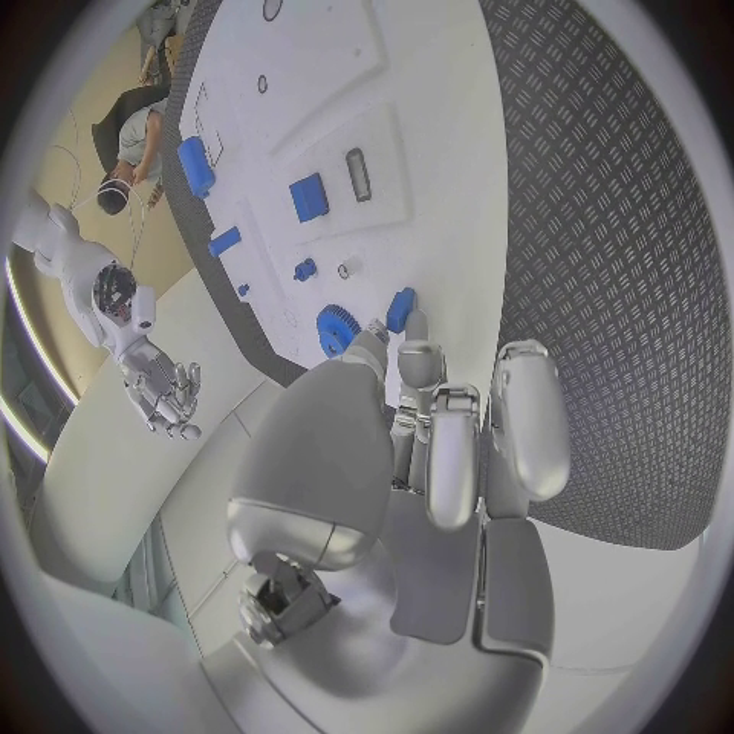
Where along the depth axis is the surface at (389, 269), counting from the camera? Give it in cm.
13.5 cm

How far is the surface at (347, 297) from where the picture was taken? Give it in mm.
175 mm

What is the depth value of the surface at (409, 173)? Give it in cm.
8.9 cm

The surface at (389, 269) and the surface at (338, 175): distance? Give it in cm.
6.0 cm

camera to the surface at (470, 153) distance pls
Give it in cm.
6.8 cm

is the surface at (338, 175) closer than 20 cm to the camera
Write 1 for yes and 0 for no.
1

